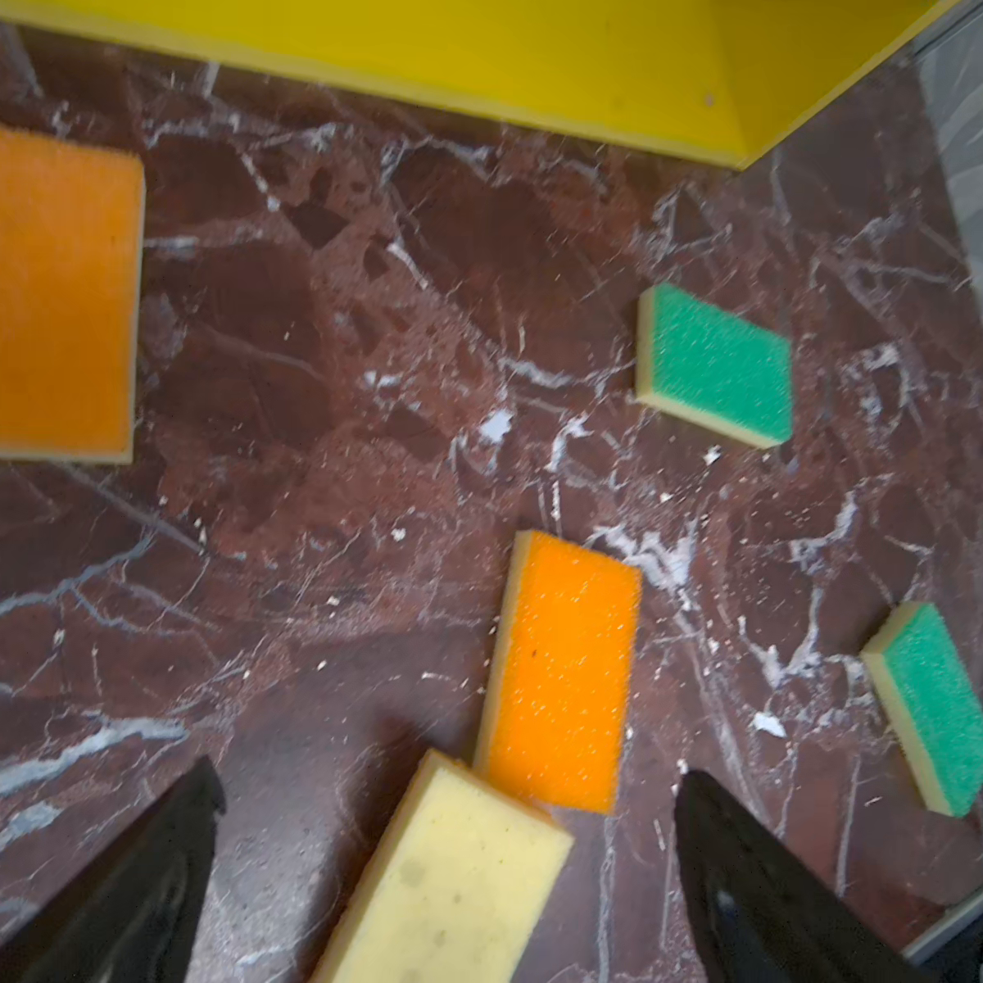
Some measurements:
the yellow-up sponge vertical displacement from gripper boresight, wrist camera (cm)	13.3 down
the yellow-up sponge depth from viewpoint (cm)	21.1
